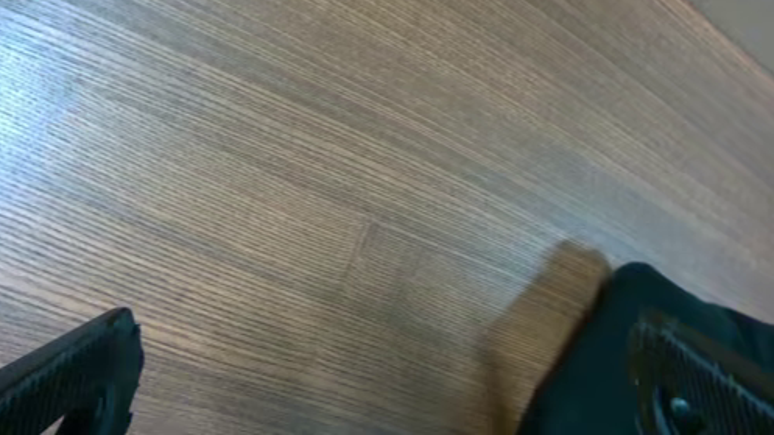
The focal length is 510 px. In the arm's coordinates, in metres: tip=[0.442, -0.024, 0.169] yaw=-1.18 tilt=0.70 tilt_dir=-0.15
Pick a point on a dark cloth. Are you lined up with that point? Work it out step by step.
Dark cloth: pixel (583, 403)
Where the gripper would land if it went straight down: (243, 261)
Gap right in the image ≈ 0.209 m
Gap up in the image ≈ -0.091 m
Image right, in the arm's axes = (cos(yaw), sin(yaw)) = (cos(-1.18), sin(-1.18)) = (0.381, -0.925)
Image up, in the arm's axes = (-sin(yaw), cos(yaw)) = (0.925, 0.381)
Move = gap right * image right + gap up * image up = 0.209 * (0.381, -0.925) + (-0.091) * (0.925, 0.381) = (-0.005, -0.228) m
New position = tip + move = (0.442, -0.024) + (-0.005, -0.228) = (0.437, -0.252) m
Length of the move = sqrt((-0.005)^2 + (-0.228)^2) = 0.228 m
Lined up (within 0.02 m)? 0.228 >= 0.02, so no
